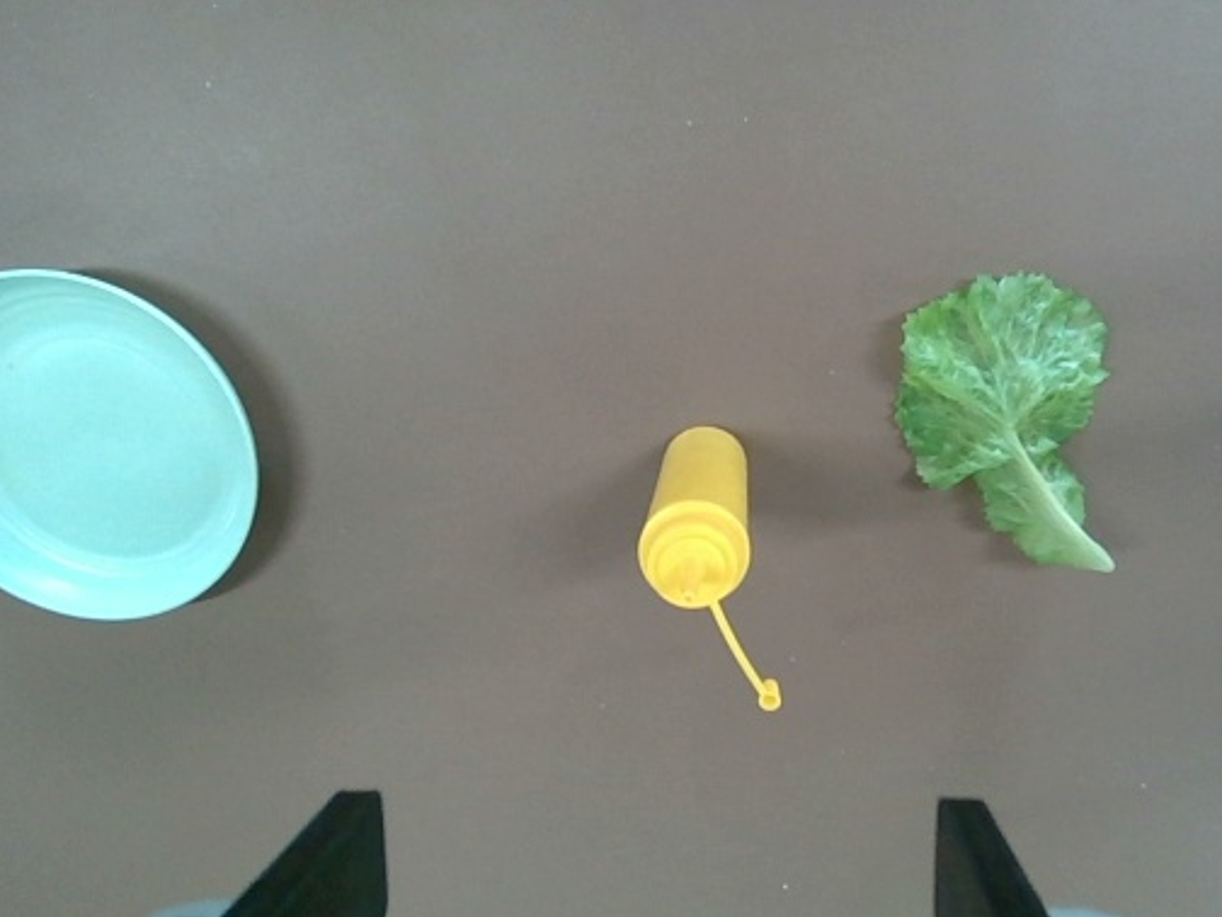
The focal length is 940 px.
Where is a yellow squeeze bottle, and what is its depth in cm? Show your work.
Location: (694, 544)
Edge pixels: (647, 581), (748, 567)
Span in the image = sqrt((748 - 647)^2 + (581 - 567)^2) = 102 px
Physical span: about 4.2 cm
Distance = focal length * physical span / span in the image = 940 * 4.2 / 102 = 38.7 cm
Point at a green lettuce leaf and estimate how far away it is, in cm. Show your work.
Location: (1002, 357)
Edge pixels: (997, 280), (1006, 532)
Span in the image = sqrt((1006 - 997)^2 + (532 - 280)^2) = 252 px
Physical span: about 13.7 cm
Distance = focal length * physical span / span in the image = 940 * 13.7 / 252 = 51.1 cm
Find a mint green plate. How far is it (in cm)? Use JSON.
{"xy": [103, 450], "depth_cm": 52.6}
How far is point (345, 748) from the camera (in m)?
0.593
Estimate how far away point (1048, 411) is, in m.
0.506
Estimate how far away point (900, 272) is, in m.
0.494
